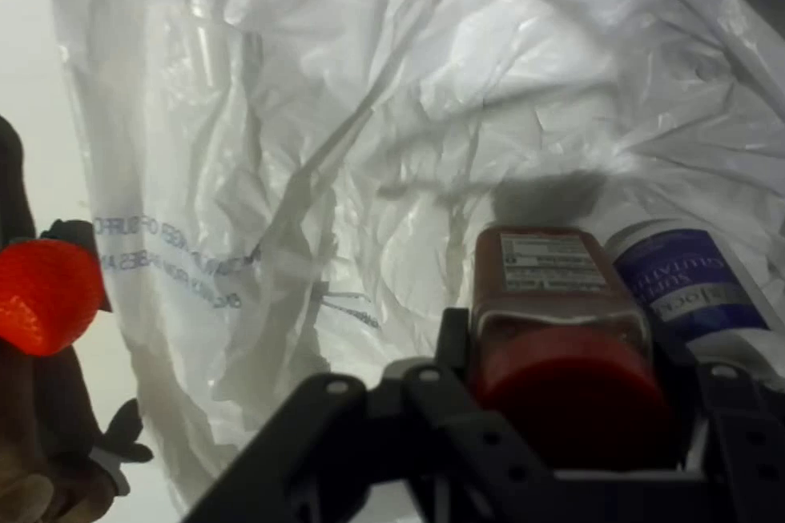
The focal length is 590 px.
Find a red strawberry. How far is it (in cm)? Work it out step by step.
Position in the image: (38, 279)
Endpoints: (6, 340), (68, 243)
Span in pixels = √((68 − 6)² + (340 − 243)²) = 115 px
Actual span ≈ 4.3 cm
Depth = focal length × actual span ÷ span in pixels = 590 × 4.3 ÷ 115 = 22.1 cm
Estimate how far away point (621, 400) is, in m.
0.120
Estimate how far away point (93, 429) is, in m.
0.318
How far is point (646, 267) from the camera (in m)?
0.191
